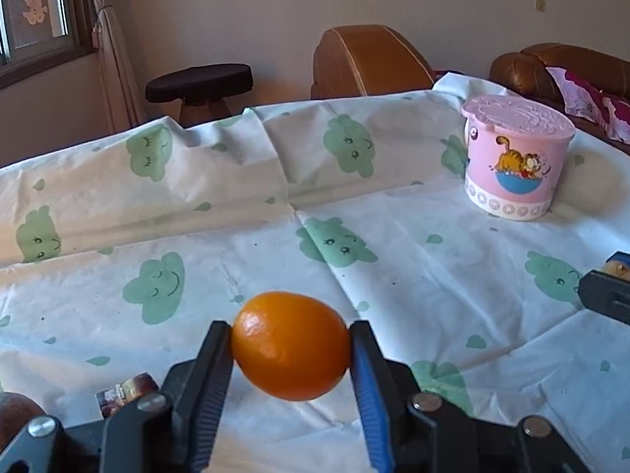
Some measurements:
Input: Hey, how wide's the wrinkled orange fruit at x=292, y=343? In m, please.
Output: 0.037 metres
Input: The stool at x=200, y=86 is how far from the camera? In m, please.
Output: 1.771 metres
